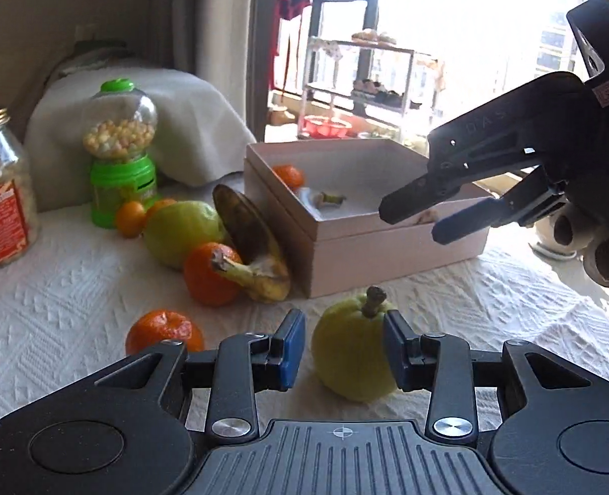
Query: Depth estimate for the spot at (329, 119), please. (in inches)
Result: 108.4in
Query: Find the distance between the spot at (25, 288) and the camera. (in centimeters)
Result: 26.5cm
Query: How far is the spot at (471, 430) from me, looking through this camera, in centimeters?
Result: 6.0cm
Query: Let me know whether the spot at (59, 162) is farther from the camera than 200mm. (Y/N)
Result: Y
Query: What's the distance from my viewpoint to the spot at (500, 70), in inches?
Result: 75.2in
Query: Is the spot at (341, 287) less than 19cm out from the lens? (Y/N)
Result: N
